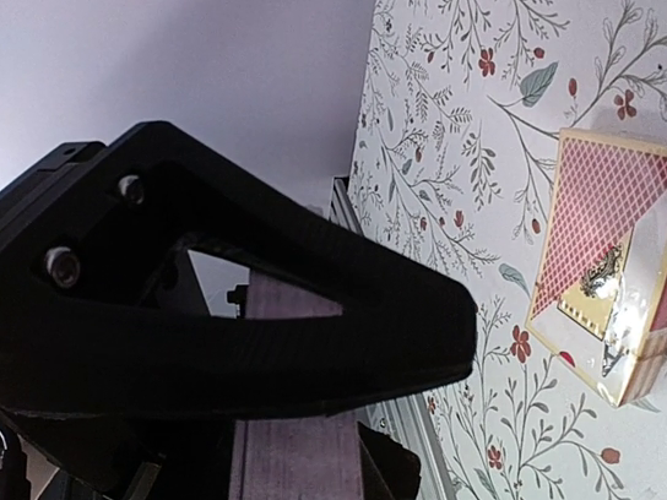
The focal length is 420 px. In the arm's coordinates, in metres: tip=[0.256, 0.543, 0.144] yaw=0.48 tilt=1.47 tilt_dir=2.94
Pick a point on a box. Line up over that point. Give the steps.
Box: pixel (605, 298)
Where the gripper would land: (620, 375)
Gap right in the picture: about -0.005 m
Gap up in the picture: about 0.029 m
Picture right, in the arm's axes = (cos(yaw), sin(yaw)) = (cos(0.48), sin(0.48)) = (0.887, 0.462)
Picture up, in the arm's axes = (-sin(yaw), cos(yaw)) = (-0.462, 0.887)
Move = gap right * picture right + gap up * picture up = -0.005 * (0.887, 0.462) + 0.029 * (-0.462, 0.887) = (-0.018, 0.023) m
New position = tip + move = (0.256, 0.543) + (-0.018, 0.023) = (0.238, 0.566) m
Distance to move = sqrt((-0.018)^2 + 0.023^2) = 0.029 m
Already lined up (within 0.02 m)? 0.029 >= 0.02, so no
